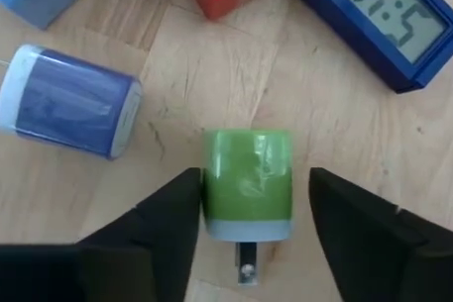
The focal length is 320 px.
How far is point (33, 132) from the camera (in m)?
0.091
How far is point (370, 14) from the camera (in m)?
0.118
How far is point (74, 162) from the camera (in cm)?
12.2
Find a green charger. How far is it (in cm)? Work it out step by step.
Position in the image: (248, 183)
Opposite edges: (248, 129), (248, 284)
Size in the image = 284 − 129 = 155 px
Physical size ≈ 4.9 cm
Depth = focal length × physical size / size in the image = 320 × 4.9 / 155 = 10.1 cm
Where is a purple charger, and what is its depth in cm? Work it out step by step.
Position in the image: (63, 100)
Opposite edges: (55, 142), (79, 59)
Size in the image = √((79 − 55)² + (142 − 59)²) = 86 px
Physical size ≈ 2.5 cm
Depth = focal length × physical size / size in the image = 320 × 2.5 / 86 = 9.3 cm
